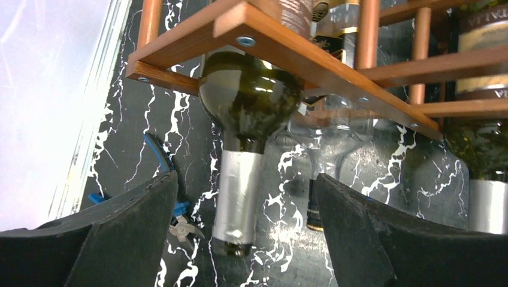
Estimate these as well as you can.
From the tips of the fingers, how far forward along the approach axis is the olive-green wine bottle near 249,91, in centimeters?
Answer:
Approximately 3.9cm
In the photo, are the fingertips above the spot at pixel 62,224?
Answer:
Yes
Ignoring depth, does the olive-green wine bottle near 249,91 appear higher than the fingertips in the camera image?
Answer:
Yes
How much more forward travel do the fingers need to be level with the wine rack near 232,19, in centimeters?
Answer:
Approximately 1.9cm
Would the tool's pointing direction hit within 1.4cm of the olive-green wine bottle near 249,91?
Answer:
No
